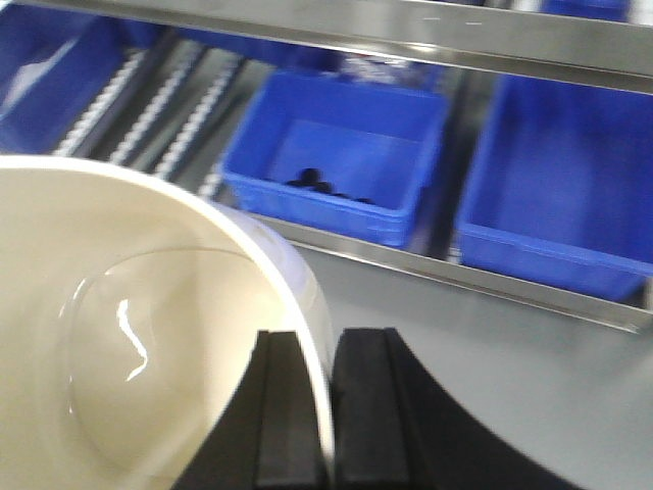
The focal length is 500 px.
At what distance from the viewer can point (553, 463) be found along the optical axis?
921mm

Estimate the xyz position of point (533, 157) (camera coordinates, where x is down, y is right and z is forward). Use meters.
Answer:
(-0.166, 0.509, 1.228)

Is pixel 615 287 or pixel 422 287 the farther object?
pixel 422 287

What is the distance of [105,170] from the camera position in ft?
0.402

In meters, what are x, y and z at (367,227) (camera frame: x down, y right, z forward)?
(0.003, 0.102, 1.163)

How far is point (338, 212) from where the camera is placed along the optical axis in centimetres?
114.9

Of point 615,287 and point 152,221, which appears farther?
point 615,287

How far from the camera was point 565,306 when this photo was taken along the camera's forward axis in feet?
3.755

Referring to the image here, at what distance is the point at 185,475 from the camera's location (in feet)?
0.227

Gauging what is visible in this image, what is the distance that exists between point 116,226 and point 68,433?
73 mm

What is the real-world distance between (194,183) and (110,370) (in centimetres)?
137.5

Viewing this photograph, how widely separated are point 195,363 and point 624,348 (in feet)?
3.804

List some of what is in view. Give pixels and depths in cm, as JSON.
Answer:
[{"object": "white bin", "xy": [123, 347], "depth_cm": 17.6}]

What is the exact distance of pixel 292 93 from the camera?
137.6 cm

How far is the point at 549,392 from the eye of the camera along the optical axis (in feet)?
3.399

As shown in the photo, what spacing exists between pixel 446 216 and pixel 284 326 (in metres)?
1.161

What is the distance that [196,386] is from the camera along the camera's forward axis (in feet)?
0.570

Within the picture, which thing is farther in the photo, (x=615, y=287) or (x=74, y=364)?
(x=615, y=287)
